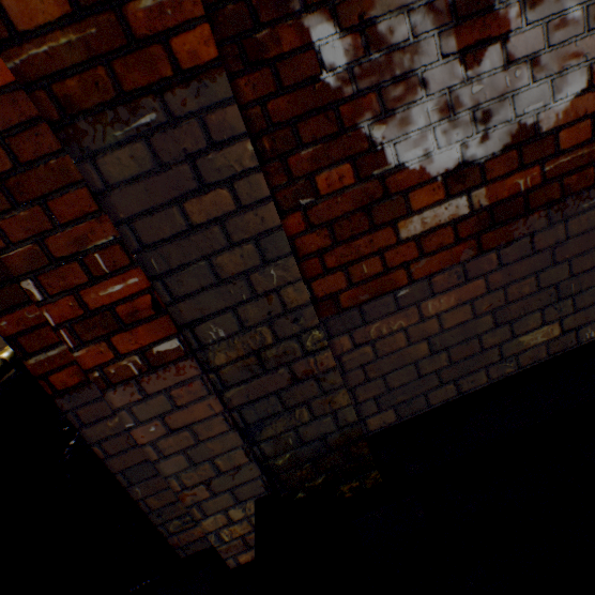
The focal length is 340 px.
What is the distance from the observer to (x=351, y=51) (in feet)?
3.57

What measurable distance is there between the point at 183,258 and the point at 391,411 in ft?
3.82

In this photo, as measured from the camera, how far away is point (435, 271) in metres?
1.39

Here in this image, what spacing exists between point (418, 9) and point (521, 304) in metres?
1.22

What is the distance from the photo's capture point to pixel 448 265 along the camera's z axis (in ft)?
4.56

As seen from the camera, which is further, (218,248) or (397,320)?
(397,320)

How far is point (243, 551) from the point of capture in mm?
1665

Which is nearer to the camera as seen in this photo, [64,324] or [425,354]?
[64,324]

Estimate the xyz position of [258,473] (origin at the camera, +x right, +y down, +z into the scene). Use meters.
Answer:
(-0.17, 0.76, 1.51)

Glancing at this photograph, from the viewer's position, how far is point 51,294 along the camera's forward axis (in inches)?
45.4

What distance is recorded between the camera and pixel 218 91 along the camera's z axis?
2.98 feet

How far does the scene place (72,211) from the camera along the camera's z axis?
3.52ft

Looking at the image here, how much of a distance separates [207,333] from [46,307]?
1.74 ft

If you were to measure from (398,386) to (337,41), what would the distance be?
1.38 m

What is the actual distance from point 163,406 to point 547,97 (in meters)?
1.84

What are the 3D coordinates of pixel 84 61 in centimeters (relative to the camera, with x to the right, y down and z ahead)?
(-53, -58, 85)

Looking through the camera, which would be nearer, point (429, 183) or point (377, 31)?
point (377, 31)

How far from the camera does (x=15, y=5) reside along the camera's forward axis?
792 mm

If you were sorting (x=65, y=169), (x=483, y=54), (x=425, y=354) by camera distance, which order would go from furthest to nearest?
(x=425, y=354) → (x=483, y=54) → (x=65, y=169)

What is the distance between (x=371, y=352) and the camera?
58.7 inches

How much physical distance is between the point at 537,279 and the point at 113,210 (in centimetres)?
166

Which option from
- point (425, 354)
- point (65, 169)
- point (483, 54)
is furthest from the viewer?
point (425, 354)

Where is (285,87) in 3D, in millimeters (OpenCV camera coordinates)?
(-39, -691, 1103)
